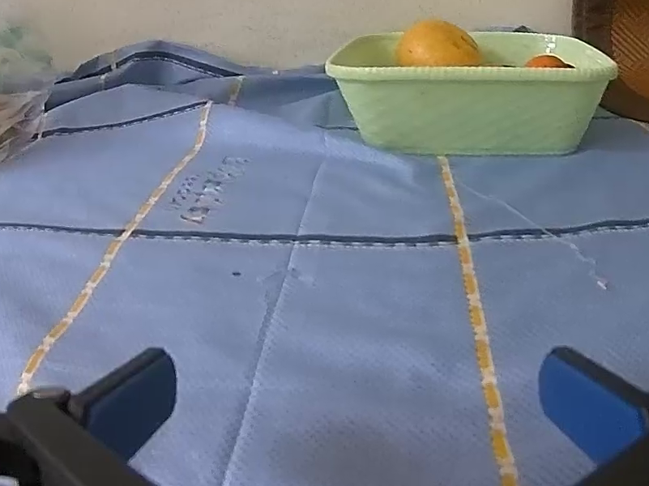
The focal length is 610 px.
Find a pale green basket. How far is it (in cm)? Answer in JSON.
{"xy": [493, 109], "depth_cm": 32.9}
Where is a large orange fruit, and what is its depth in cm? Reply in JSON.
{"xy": [433, 44], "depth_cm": 41.6}
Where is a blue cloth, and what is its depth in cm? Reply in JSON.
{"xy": [290, 259], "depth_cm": 25.5}
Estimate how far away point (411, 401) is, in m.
0.18
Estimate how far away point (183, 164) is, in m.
0.36
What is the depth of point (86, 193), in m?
0.33
